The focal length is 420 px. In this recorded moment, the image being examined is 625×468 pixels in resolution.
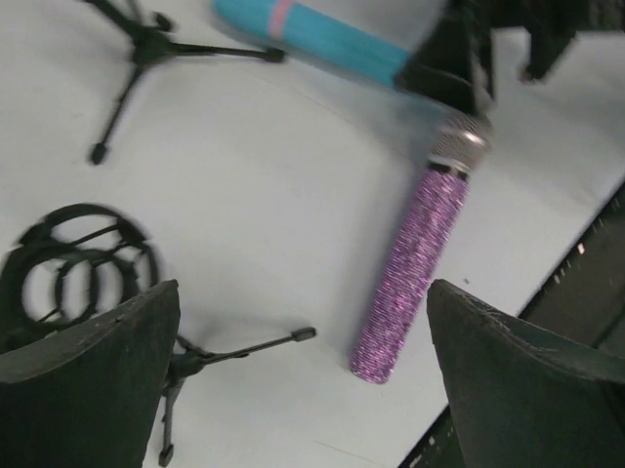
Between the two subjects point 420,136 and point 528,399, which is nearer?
point 528,399

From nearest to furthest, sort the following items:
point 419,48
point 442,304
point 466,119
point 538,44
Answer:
point 442,304 → point 538,44 → point 419,48 → point 466,119

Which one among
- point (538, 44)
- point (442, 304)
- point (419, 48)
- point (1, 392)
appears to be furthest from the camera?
point (419, 48)

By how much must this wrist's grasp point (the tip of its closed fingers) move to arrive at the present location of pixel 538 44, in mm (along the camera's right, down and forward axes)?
(131, -126, 87)

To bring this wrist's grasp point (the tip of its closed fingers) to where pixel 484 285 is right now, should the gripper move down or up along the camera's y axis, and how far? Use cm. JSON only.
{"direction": "down", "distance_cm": 2.6}

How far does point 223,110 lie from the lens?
0.401 m

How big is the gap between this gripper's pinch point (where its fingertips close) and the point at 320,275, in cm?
24.1

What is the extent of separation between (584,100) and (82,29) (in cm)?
48.0

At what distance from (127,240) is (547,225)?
334 mm

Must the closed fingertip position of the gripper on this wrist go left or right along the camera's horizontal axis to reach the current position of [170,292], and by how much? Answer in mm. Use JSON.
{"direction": "left", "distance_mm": 43}

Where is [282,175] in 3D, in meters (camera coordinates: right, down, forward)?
(-0.028, -0.055, 0.394)

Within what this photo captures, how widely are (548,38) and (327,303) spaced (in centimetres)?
26.1

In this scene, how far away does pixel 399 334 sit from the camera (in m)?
0.350

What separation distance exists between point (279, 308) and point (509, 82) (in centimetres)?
28.9

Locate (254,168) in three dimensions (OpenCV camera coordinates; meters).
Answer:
(-0.055, -0.062, 0.397)

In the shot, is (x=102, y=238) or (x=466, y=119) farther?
(x=466, y=119)

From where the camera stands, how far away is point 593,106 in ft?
1.181

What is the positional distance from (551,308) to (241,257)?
0.278 m

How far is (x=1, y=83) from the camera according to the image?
1.415ft

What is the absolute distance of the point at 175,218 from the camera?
40.7 centimetres

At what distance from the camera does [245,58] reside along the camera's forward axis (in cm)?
39.8

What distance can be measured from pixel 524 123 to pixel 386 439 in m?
0.308

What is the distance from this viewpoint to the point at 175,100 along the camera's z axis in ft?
1.335

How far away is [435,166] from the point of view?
1.121ft

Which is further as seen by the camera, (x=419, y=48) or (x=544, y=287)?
(x=544, y=287)

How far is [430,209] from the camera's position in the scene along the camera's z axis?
339 millimetres

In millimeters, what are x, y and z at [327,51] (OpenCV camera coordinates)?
(13, -158, 363)
